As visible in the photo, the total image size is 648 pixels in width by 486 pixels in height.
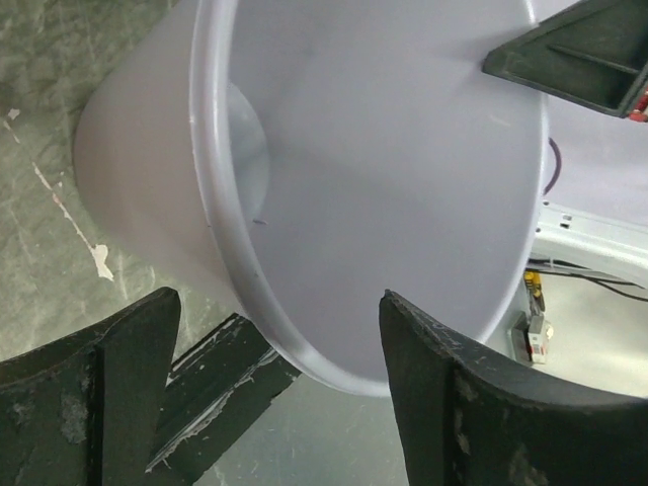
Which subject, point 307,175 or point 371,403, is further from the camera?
point 371,403

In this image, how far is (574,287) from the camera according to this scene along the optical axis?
906 millimetres

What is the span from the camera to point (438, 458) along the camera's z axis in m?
0.088

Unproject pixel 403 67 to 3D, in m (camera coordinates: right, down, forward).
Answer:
(0.054, -0.121, 0.305)

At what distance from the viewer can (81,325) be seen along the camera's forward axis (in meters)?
0.359

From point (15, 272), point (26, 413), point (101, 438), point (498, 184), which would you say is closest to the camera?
point (26, 413)

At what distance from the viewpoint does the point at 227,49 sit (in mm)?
128

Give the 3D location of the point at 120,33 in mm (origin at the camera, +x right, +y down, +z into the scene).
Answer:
(-175, -181, 365)

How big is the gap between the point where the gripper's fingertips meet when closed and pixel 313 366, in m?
0.036

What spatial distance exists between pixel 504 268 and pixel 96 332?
245 mm

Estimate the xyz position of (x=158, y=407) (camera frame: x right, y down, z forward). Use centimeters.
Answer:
(-4.9, 4.9, 12.5)

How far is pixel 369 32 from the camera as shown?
0.989ft

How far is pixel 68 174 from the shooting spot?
1.134ft

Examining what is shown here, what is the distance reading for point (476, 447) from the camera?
0.071 m

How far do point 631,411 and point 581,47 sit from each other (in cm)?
26.8

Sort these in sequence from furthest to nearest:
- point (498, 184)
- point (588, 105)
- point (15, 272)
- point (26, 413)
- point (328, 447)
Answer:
point (328, 447) → point (15, 272) → point (498, 184) → point (588, 105) → point (26, 413)

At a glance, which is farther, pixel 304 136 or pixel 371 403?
pixel 371 403

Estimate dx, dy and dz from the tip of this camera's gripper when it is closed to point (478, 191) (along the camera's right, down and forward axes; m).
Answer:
(0.119, -0.053, 0.153)

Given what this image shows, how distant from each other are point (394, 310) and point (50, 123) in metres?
0.335

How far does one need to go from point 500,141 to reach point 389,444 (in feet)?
1.688

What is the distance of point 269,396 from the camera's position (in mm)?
494

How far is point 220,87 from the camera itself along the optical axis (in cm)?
12.8

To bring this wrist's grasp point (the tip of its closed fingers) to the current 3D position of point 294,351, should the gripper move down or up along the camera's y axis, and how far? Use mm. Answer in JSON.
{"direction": "down", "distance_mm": 22}

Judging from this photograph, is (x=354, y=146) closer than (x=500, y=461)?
No

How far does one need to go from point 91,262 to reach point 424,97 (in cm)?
29.8

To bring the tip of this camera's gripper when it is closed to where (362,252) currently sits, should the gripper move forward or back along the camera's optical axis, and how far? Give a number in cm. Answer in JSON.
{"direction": "forward", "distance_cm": 16.8}

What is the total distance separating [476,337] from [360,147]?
16.8 cm
